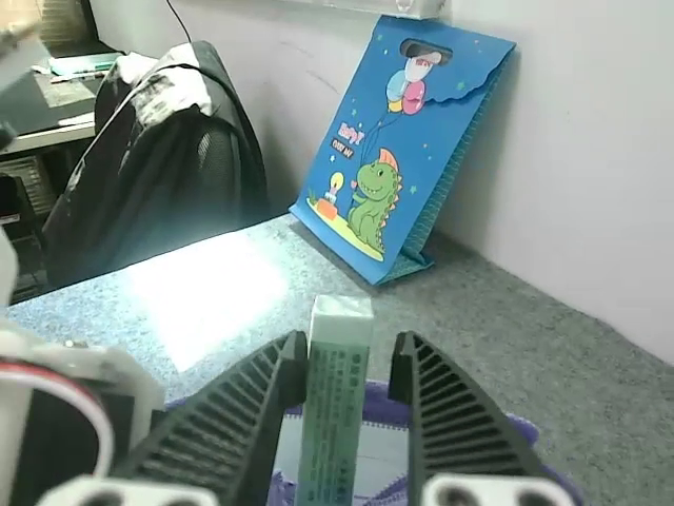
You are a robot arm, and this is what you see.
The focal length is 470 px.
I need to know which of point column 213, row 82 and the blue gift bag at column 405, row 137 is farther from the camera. point column 213, row 82
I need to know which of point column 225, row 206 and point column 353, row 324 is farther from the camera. point column 225, row 206
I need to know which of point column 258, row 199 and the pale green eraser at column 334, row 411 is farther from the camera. point column 258, row 199
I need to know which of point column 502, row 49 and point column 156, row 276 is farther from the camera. point column 156, row 276
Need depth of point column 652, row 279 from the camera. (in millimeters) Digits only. 408
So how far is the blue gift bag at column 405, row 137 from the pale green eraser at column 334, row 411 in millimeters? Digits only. 423
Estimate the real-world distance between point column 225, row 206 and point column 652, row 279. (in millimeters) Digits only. 568
